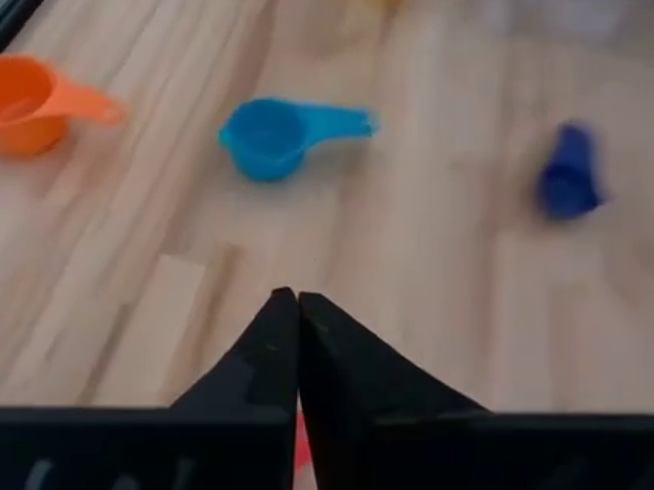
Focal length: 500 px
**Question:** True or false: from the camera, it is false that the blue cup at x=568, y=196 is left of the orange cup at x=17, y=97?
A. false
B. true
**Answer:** B

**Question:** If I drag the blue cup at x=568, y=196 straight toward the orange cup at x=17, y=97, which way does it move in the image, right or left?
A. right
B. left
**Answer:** B

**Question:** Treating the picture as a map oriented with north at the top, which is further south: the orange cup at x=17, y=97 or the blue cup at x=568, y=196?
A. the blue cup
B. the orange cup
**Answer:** A

